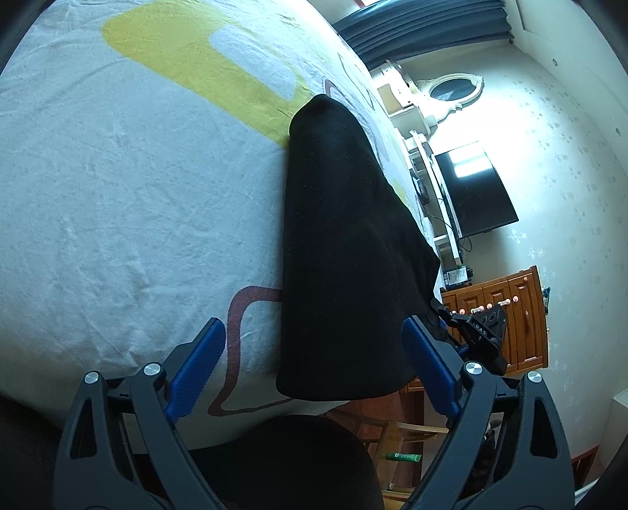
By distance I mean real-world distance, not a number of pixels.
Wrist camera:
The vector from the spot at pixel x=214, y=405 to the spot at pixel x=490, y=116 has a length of 284.7 cm.
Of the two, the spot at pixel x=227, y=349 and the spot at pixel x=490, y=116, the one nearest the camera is the spot at pixel x=227, y=349.
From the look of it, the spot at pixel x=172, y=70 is 10.9 cm from the camera.
